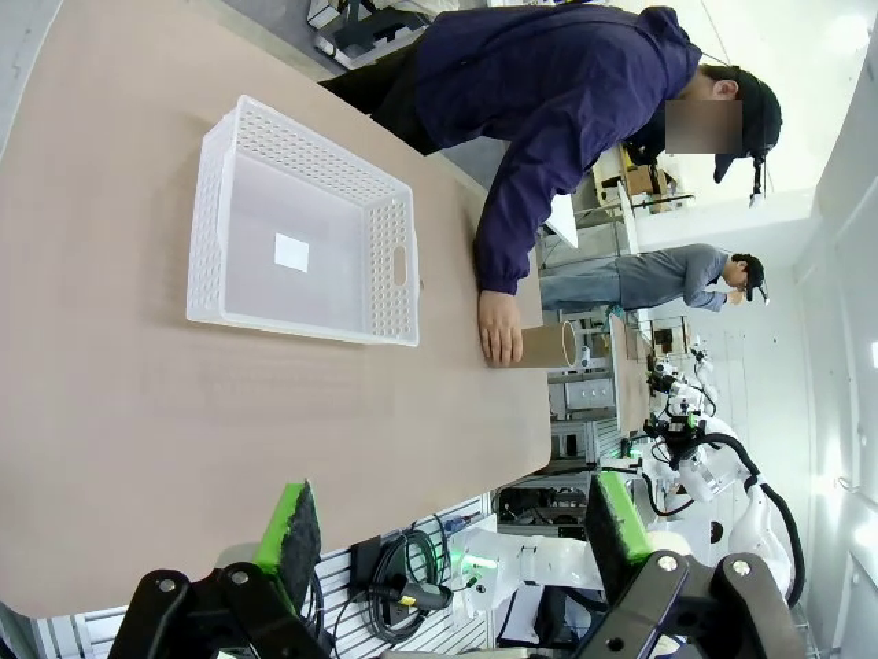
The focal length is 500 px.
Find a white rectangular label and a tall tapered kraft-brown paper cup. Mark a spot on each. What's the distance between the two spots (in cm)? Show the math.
White rectangular label: pixel (291, 253), depth ≈ 53.6 cm
Tall tapered kraft-brown paper cup: pixel (550, 343), depth ≈ 89.2 cm
Gap across the image ≈ 38.4 cm
Depth gap = 89.2 − 53.6 = 35.6 cm
Distance = √(gap across the image² + depth gap²) = √(38.4² + 35.6²) = 52.4 cm
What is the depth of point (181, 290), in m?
0.412
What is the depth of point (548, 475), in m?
2.316
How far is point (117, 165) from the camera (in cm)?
35.7
